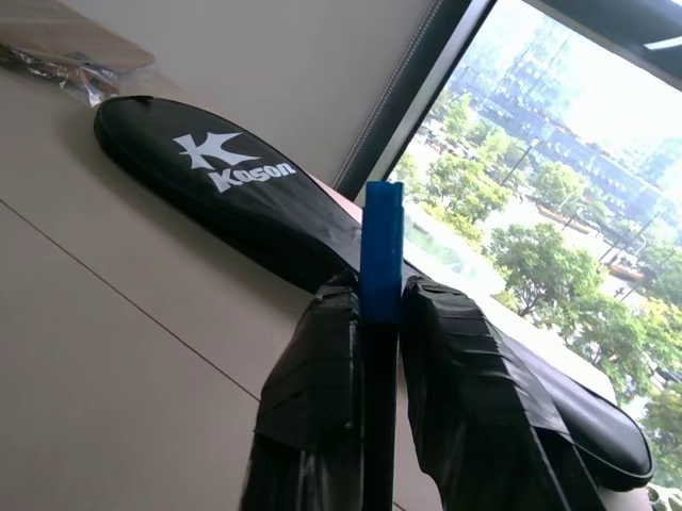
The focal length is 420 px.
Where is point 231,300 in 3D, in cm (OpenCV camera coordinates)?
(-8.6, 3.8, 35.0)

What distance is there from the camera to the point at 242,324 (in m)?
0.333

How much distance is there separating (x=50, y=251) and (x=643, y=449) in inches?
21.23

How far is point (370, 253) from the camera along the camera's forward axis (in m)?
0.091

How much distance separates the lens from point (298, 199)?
43.0cm

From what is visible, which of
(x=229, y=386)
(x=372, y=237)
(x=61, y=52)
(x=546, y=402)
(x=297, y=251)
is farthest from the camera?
(x=61, y=52)

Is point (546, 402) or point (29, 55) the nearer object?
point (546, 402)

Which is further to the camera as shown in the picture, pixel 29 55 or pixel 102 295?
pixel 29 55

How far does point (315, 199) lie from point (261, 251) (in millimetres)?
113

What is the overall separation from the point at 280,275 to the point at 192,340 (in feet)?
0.364

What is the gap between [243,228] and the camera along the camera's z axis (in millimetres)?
358

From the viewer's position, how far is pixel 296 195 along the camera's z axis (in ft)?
1.428

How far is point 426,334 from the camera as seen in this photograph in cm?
7.5

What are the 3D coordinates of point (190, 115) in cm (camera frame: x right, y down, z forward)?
(-16.7, -16.0, 48.0)

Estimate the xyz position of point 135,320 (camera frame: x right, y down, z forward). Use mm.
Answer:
(-136, 45, 285)

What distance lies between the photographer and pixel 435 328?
7.2 centimetres

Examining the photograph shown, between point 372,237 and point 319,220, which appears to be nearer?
point 372,237

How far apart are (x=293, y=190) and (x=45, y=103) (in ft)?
0.917

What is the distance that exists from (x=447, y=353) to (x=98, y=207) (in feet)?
1.218

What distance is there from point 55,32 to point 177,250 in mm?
316

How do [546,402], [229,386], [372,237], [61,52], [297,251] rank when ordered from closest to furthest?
1. [546,402]
2. [372,237]
3. [229,386]
4. [297,251]
5. [61,52]

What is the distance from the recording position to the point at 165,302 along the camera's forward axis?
310mm

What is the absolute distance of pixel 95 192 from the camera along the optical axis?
0.372 meters
